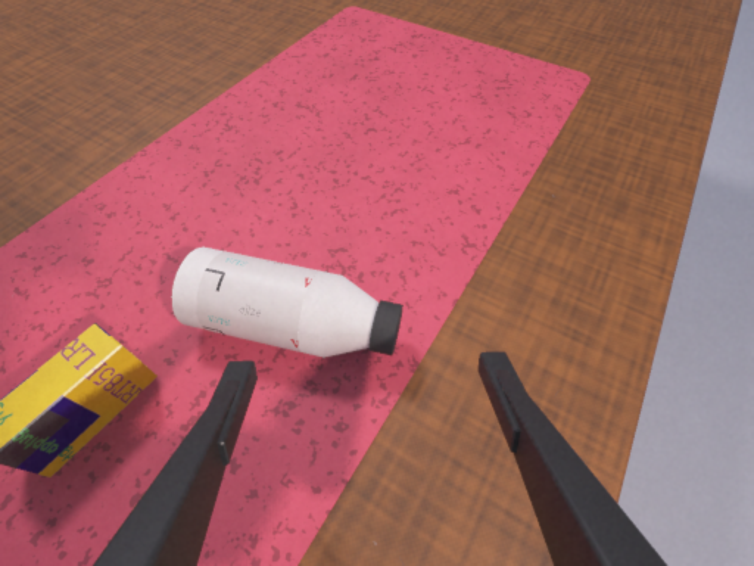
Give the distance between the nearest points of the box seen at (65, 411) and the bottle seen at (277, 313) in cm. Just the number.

2.9

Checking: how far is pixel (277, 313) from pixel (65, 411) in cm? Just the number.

11.2

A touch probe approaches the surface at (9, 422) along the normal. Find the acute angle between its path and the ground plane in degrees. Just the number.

90

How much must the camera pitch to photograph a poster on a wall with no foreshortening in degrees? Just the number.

56

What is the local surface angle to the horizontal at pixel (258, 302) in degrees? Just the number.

31

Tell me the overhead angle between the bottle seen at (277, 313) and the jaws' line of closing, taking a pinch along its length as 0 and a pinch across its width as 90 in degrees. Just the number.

16

